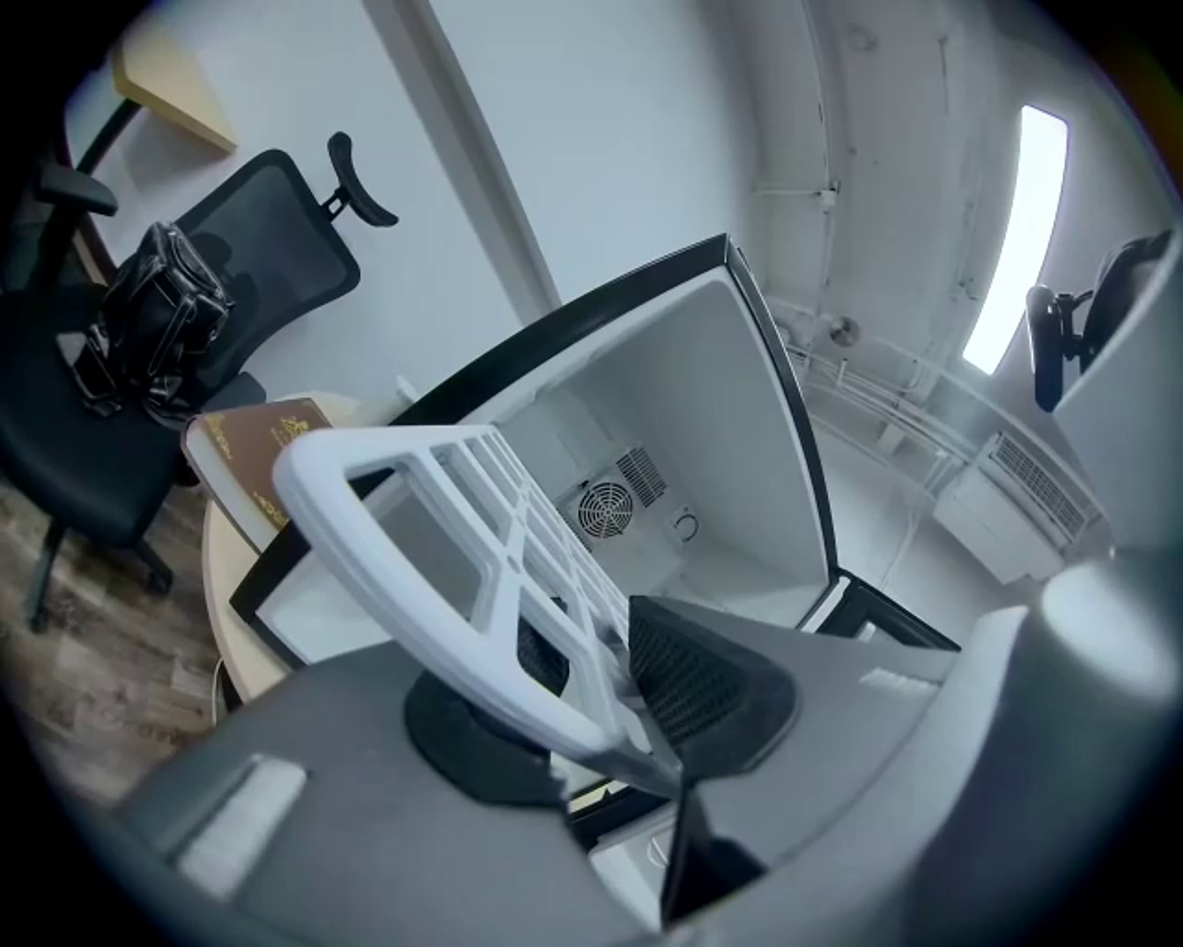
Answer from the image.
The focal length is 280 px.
Q: Tell me if the small round fan grille @ (605, 507) would slide into a 56 mm opening without touching the sides.
1. No 2. Yes
A: 1
